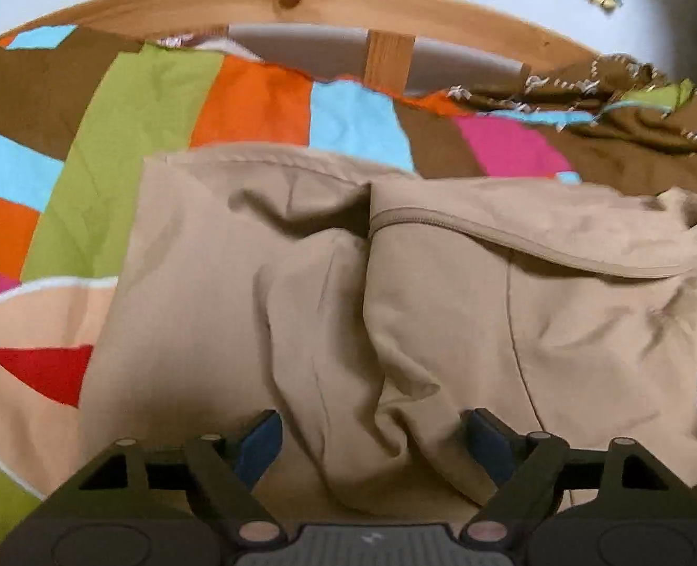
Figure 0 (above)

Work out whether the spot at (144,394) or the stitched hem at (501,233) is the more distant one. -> The stitched hem at (501,233)
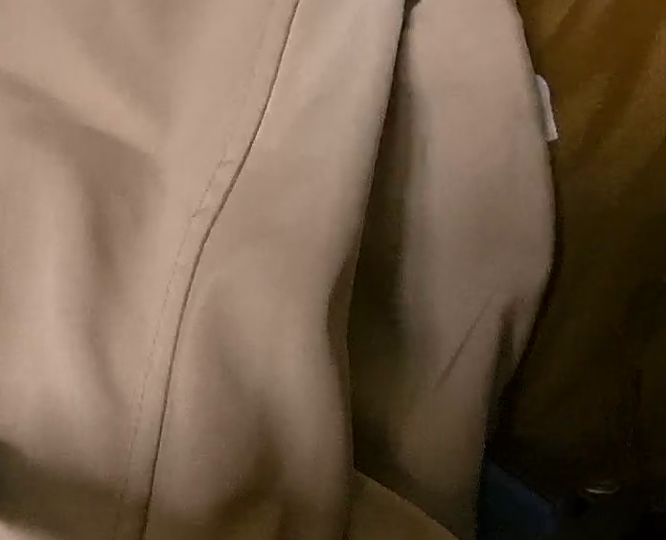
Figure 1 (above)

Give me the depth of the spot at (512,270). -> Around 14.4 cm
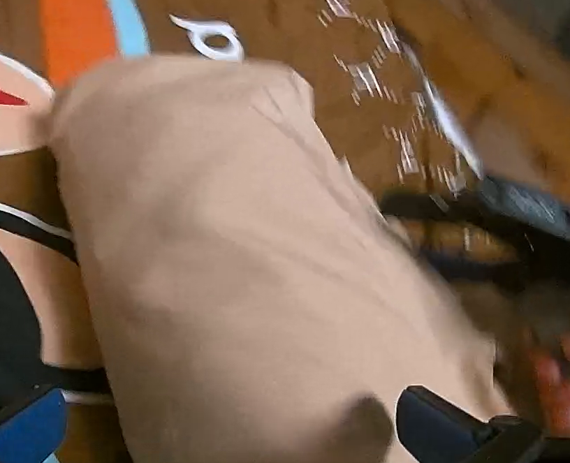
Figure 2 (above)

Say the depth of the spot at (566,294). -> Around 26.7 cm
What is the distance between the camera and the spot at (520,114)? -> Around 57.0 cm
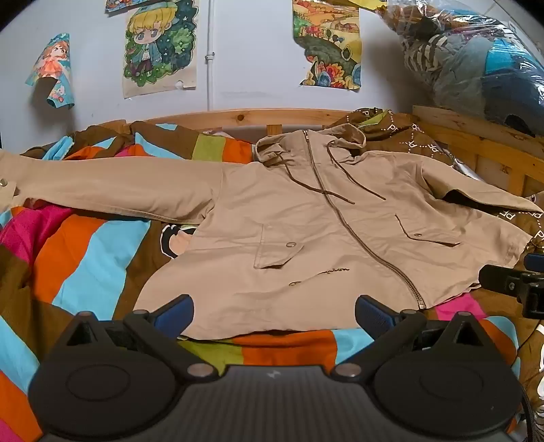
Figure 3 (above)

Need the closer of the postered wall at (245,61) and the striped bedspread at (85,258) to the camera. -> The striped bedspread
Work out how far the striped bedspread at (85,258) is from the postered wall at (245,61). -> Around 76.0 cm
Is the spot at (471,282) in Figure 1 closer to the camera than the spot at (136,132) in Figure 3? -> Yes
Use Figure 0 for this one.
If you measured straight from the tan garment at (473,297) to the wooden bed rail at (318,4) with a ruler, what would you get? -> Around 33.8 cm
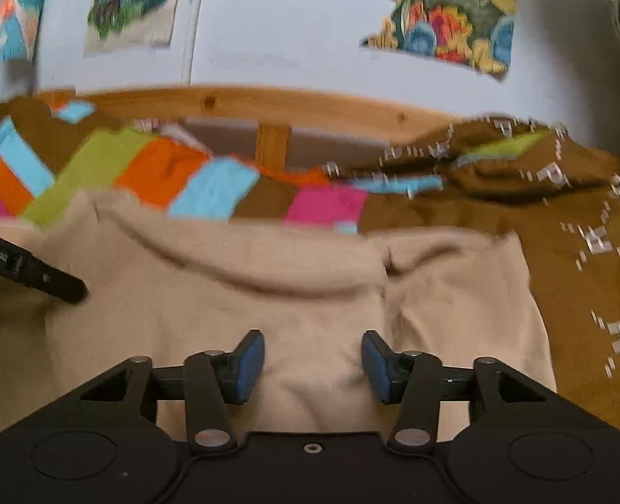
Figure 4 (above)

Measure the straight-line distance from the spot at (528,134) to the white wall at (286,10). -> Around 40.2 cm
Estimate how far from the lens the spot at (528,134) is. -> Around 32.9 cm
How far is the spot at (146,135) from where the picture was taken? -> Around 43.6 cm
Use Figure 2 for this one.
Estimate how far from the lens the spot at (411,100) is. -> Around 53.5 cm
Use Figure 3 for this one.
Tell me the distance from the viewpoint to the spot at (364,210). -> Around 49.1 cm
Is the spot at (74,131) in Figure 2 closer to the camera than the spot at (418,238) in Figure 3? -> Yes
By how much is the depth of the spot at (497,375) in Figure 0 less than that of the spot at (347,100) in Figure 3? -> 66.0 cm
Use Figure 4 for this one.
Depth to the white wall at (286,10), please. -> Around 44.7 cm
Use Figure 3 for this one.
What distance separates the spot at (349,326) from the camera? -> Around 22.2 cm
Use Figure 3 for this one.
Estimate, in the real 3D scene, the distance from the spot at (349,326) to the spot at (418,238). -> Around 25.2 cm
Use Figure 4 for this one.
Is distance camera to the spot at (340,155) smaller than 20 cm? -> No
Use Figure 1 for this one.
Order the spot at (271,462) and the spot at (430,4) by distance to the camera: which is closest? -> The spot at (271,462)
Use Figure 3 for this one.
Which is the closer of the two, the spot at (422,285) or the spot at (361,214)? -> The spot at (422,285)
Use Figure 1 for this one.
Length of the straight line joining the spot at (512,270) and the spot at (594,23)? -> Around 6.5 cm
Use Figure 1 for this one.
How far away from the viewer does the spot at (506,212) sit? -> Around 14.8 cm
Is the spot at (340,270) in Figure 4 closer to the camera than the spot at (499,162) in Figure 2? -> Yes
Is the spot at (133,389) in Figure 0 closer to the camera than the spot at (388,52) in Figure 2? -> Yes
